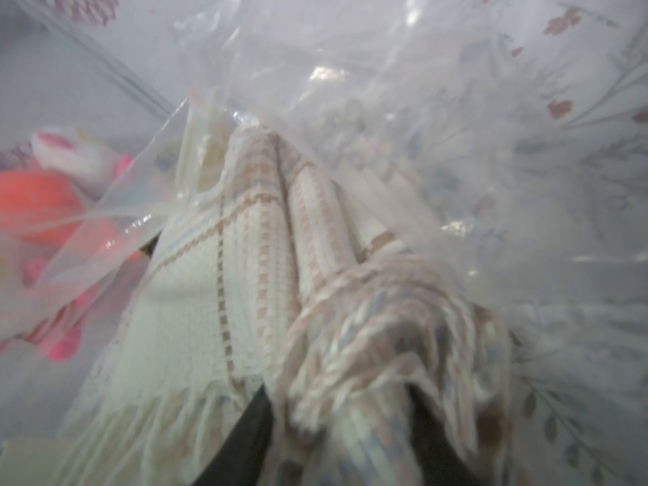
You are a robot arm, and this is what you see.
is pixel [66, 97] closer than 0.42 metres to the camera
no
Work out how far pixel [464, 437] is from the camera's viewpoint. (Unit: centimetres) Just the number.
7.0
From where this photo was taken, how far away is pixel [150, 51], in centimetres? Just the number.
53.3
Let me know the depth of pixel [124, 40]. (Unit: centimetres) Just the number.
52.9
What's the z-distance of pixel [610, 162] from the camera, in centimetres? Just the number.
9.9
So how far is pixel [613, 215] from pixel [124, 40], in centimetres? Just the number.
74.0
